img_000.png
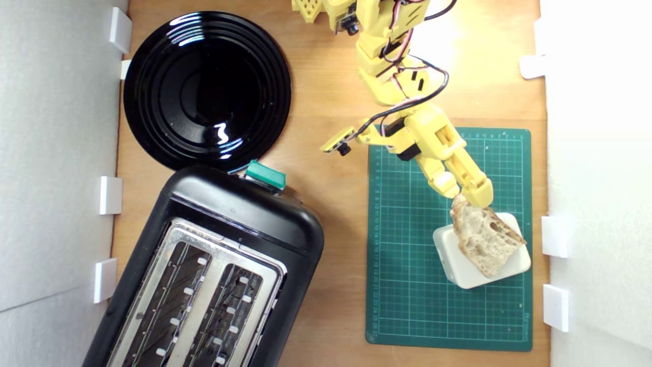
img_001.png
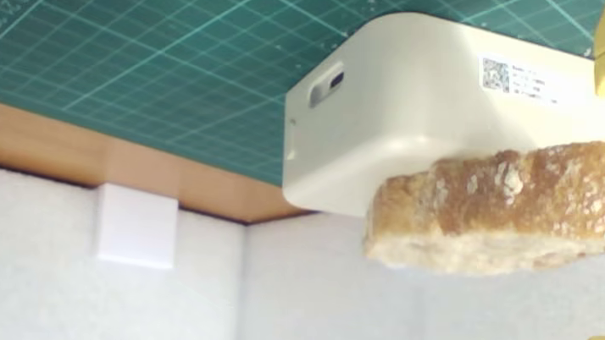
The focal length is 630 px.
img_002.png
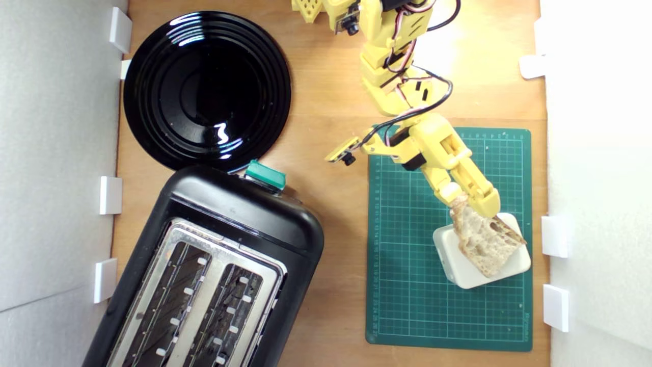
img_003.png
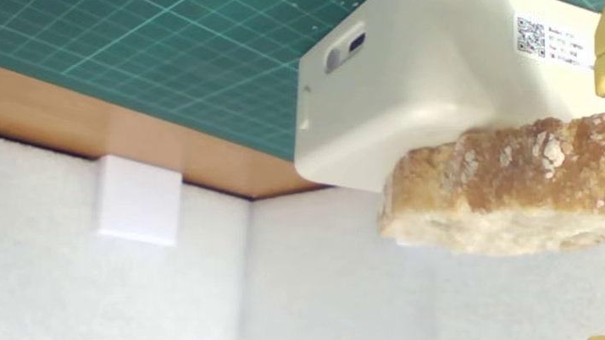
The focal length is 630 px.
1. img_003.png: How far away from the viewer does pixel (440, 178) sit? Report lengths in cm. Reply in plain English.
Pixel (440, 178) appears at a camera distance of 25.4 cm.
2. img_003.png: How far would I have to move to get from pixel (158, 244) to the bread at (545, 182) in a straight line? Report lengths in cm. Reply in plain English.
Taking depth into account, pixel (158, 244) and the bread at (545, 182) are 40.5 cm apart.
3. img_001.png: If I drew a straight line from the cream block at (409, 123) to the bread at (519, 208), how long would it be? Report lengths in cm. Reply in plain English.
The cream block at (409, 123) and the bread at (519, 208) sit about 5.7 cm from each other.
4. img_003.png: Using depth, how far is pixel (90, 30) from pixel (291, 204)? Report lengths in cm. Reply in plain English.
distance from pixel (90, 30) to pixel (291, 204) is roughly 33.3 cm
